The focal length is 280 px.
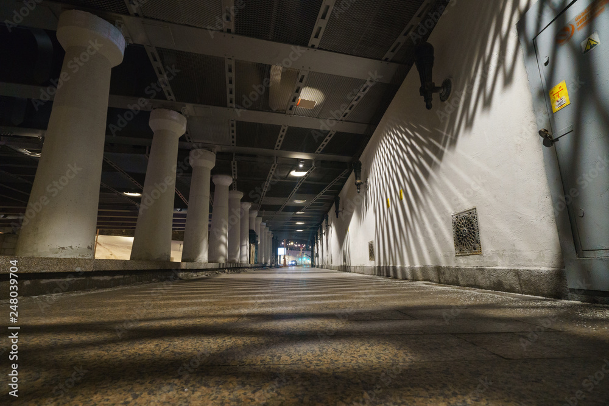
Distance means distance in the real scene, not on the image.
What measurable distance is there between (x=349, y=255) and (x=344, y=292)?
901 centimetres

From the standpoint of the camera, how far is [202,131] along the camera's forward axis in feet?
30.4

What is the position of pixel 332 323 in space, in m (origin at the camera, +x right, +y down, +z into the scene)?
(0.16, 0.70, 1.61)

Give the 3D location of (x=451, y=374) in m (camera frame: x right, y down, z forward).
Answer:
(0.45, 0.53, 0.85)

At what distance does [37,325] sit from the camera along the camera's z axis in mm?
1584

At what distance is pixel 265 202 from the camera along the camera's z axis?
794 inches

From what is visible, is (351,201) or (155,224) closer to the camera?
(155,224)

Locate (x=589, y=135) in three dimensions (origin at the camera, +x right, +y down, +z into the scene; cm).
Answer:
(237, -56, 229)

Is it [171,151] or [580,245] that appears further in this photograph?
[171,151]

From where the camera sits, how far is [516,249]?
302 centimetres

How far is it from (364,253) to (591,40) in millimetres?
7840

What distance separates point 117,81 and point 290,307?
7.38 m

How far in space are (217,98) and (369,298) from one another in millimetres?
6731

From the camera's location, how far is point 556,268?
2.57 m

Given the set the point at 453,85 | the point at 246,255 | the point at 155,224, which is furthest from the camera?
the point at 246,255

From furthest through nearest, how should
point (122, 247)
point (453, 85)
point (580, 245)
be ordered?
point (122, 247) > point (453, 85) > point (580, 245)

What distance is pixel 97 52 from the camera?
15.0 feet

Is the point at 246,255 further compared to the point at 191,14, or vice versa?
the point at 246,255

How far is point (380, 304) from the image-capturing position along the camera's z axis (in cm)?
235

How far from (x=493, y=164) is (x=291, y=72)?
4.79 m

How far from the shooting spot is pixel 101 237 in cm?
2517

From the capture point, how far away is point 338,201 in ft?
49.0

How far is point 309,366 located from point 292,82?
6.84 metres
